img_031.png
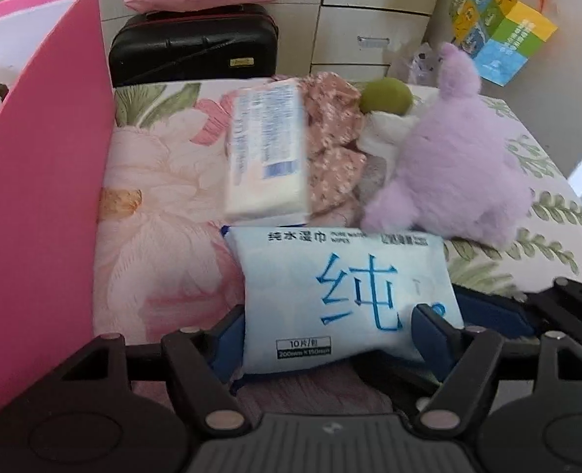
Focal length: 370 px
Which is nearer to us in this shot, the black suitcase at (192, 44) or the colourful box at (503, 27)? The colourful box
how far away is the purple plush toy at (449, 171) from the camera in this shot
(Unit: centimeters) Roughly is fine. About 17 centimeters
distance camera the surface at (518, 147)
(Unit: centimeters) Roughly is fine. About 29 centimeters
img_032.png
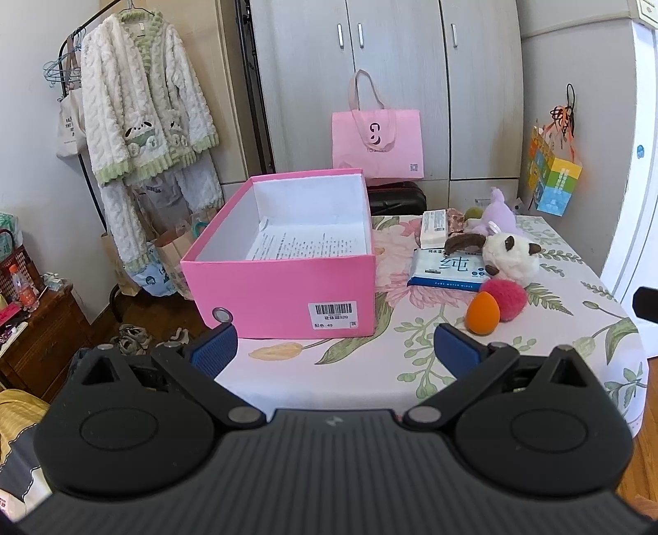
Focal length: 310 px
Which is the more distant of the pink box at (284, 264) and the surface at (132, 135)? The surface at (132, 135)
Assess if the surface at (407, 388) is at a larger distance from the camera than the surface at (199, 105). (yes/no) No
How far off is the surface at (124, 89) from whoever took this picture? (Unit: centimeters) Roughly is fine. About 73 centimeters
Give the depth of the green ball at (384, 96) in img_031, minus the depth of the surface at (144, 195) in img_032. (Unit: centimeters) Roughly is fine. -114 centimeters
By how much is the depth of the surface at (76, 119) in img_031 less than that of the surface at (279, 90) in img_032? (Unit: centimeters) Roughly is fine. 87 centimeters
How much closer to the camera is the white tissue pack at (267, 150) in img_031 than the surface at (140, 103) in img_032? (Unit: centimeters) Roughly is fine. 60 centimeters
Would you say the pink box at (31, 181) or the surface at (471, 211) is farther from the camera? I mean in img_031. The surface at (471, 211)
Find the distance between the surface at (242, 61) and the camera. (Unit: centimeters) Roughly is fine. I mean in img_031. About 67 centimeters
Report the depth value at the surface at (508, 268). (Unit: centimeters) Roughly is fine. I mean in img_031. About 21 centimeters
